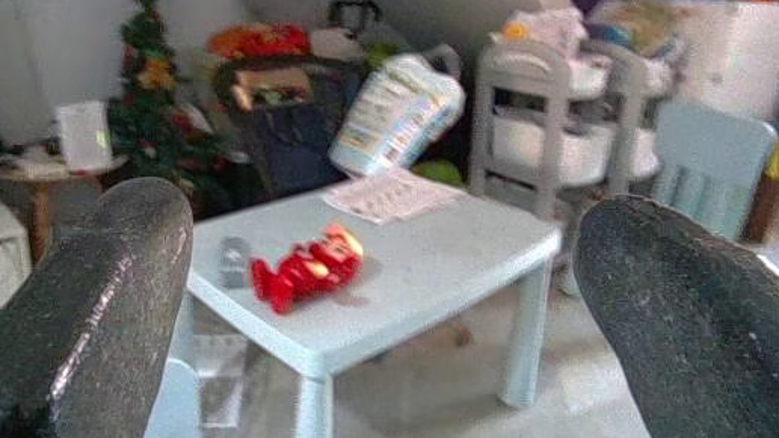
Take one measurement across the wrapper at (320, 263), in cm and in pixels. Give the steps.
Actual span ~ 18.6 cm
Endpoints: (255, 293), (361, 246)
Span in the image = sqrt((361 - 255)**2 + (293 - 246)**2) = 116 px
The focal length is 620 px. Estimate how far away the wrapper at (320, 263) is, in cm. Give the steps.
Depth = focal length * actual span / span in the image = 620 * 18.6 / 116 = 99.4 cm
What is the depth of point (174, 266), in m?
0.090
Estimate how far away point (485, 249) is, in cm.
115.3
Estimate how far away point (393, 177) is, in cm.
150.6
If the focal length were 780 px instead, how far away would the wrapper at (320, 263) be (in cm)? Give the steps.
Depth = focal length * actual span / span in the image = 780 * 18.6 / 116 = 125.1 cm
